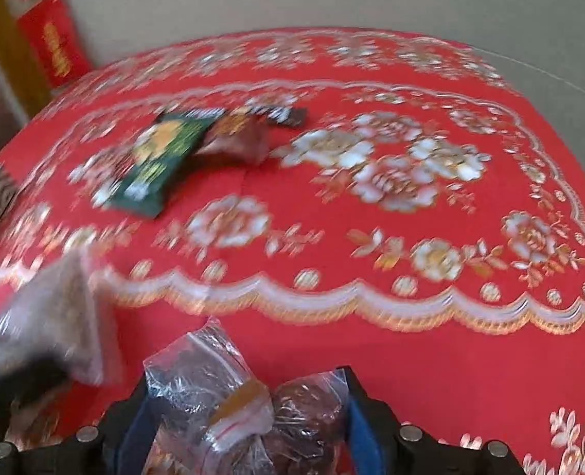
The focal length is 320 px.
Query: Say the depth of the dark stick at (282, 114).
(1) 67 mm
(2) 104 mm
(3) 163 mm
(4) 256 mm
Result: 4
Query: Which object, the spot at (143, 266) or the green packet at (160, 160), has more distance to the camera?
(1) the green packet at (160, 160)
(2) the spot at (143, 266)
Result: 1
Query: How far into the scene is the spot at (471, 127), counting from the camera?
(1) 360 mm
(2) 253 mm
Result: 2
Query: Relative to the camera, is the spot at (136, 215) farther off than the spot at (389, 276)?
(1) Yes
(2) No
Result: 1
Query: What is the distance between the camera and the spot at (425, 185)?
(1) 129 mm
(2) 83 mm
(3) 201 mm
Result: 3
Query: Which is the more faraway one, the spot at (178, 419) or the spot at (355, 292)?
(1) the spot at (178, 419)
(2) the spot at (355, 292)
Result: 2
